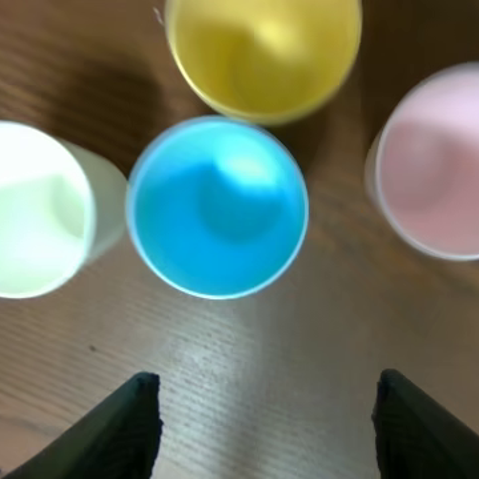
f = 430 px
Reading the image from right to left, which do you come to first, the yellow cup @ (x=264, y=52) or the matte pink cup @ (x=469, y=160)?
the matte pink cup
Moving sideways, through which edge could the matte pink cup @ (x=469, y=160) leave the frame only after the longer trip: left or right?
left
